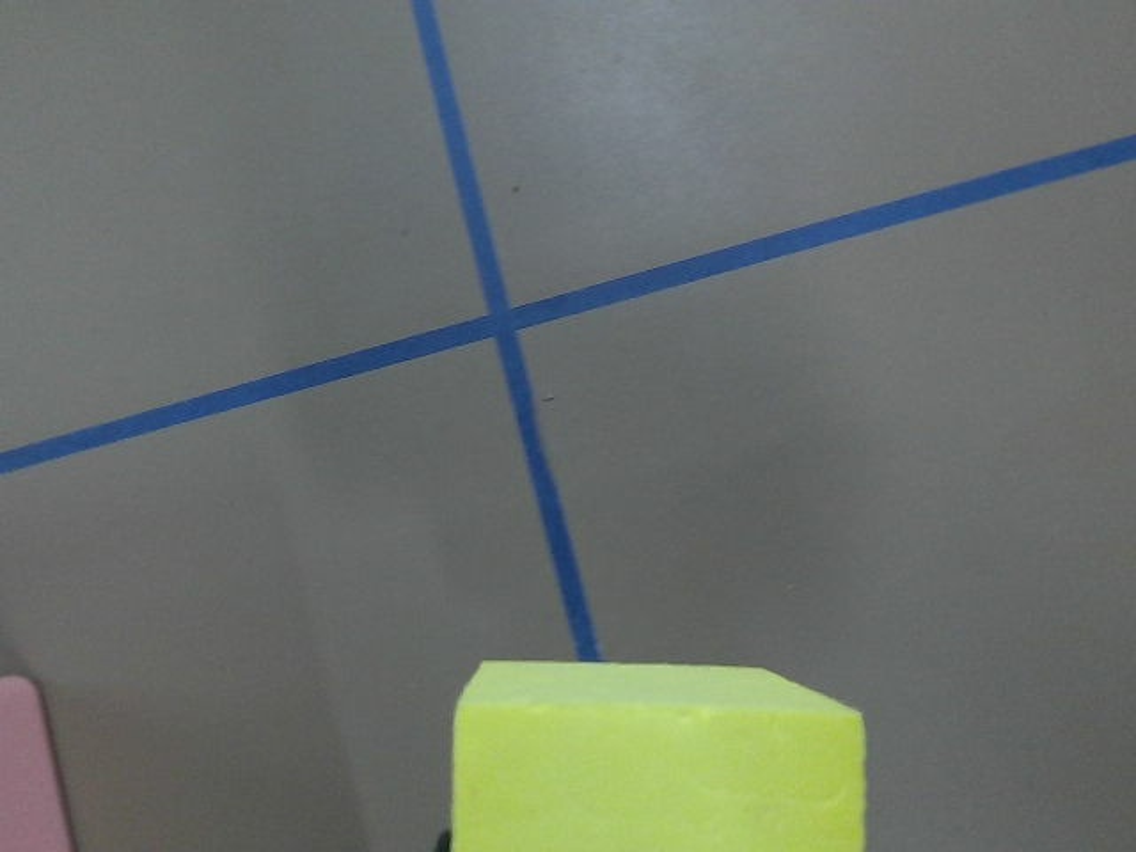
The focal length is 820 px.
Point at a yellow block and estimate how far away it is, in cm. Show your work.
Position in the image: (577, 755)
Opposite edges: (455, 757), (863, 757)
Size in the image = 863 - 455 = 408 px
Real size ≈ 5.6 cm
Distance = focal length × real size / size in the image = 820 × 5.6 / 408 = 11.3 cm
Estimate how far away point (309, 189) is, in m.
0.376
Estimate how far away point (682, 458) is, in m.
0.343
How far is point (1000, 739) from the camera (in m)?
0.317
